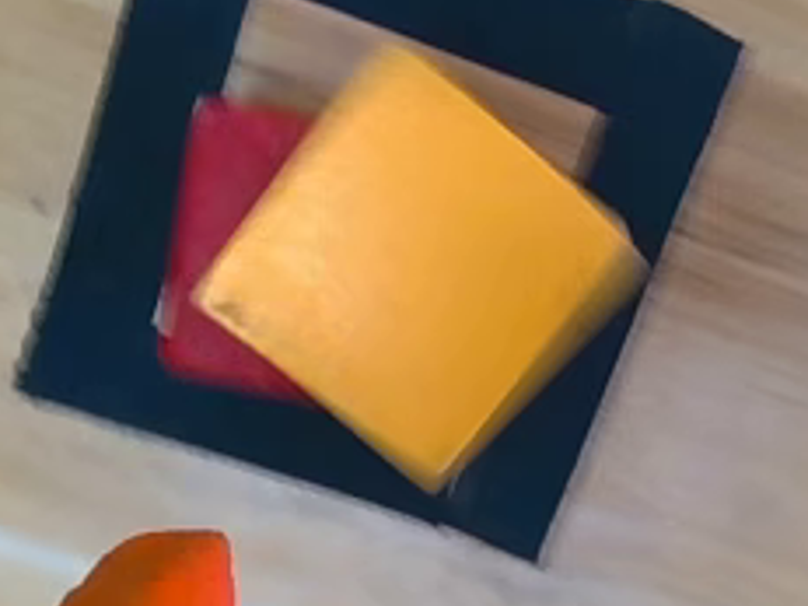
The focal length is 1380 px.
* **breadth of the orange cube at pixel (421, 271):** 4 cm
